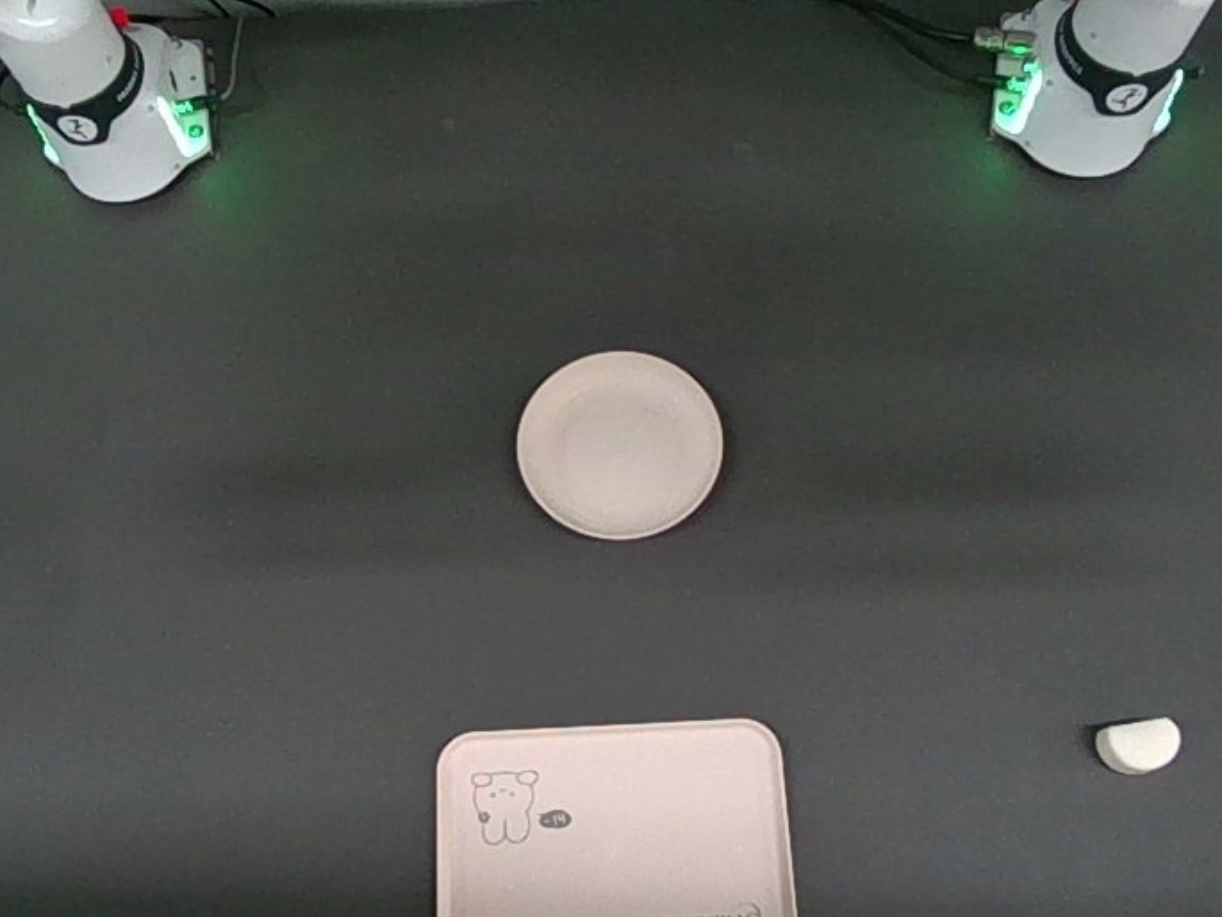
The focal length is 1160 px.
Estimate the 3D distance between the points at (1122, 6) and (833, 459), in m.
0.474
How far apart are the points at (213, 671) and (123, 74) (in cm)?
59.9
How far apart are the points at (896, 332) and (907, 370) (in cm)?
4.0
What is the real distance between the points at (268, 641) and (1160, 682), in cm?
81.2
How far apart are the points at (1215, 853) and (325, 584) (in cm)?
82.0
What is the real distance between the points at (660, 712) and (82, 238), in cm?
80.3
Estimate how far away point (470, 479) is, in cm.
114.1
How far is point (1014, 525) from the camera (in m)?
1.096
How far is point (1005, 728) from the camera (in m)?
1.030
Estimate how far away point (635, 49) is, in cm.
130.0
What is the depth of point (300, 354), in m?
1.192
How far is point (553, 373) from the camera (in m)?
1.159
